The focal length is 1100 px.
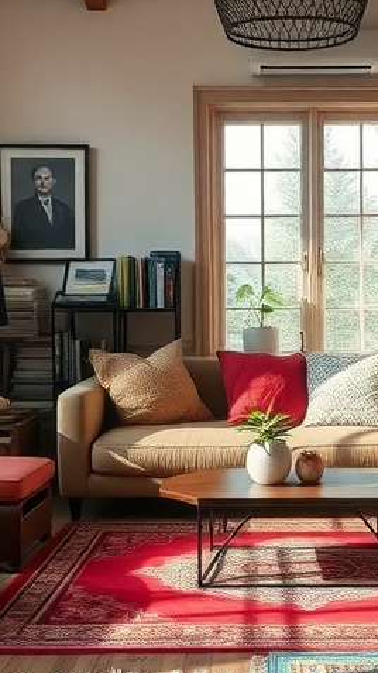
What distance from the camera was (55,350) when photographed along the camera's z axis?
6.30 metres

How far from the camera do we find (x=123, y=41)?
671 centimetres

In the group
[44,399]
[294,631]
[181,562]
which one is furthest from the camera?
[44,399]

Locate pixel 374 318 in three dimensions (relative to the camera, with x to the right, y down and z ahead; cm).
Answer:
(115, -11, 680)

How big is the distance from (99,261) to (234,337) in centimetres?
96

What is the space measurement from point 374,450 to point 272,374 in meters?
0.82

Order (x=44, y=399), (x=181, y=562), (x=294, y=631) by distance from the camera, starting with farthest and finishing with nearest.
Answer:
(x=44, y=399) > (x=181, y=562) > (x=294, y=631)

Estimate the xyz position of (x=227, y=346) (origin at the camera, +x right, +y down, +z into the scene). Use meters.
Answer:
(0.24, 0.06, 6.82)

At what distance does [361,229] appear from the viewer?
678 centimetres

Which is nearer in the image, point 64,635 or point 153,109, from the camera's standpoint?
point 64,635

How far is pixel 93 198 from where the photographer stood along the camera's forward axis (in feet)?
22.0

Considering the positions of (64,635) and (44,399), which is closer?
(64,635)

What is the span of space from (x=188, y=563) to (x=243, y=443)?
0.86 meters

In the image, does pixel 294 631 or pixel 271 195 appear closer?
pixel 294 631

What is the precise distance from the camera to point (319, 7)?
4.31m

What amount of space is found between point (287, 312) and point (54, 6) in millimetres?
2284

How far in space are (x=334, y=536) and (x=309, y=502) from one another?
0.97m

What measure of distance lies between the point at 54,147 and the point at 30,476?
9.41ft

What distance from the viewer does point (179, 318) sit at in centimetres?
668

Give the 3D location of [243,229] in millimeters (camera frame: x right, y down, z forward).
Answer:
(336, -655, 6799)

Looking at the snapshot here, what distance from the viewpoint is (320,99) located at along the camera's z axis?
6682 mm

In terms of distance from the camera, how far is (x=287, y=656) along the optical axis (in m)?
3.16

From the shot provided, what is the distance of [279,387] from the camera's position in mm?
5561
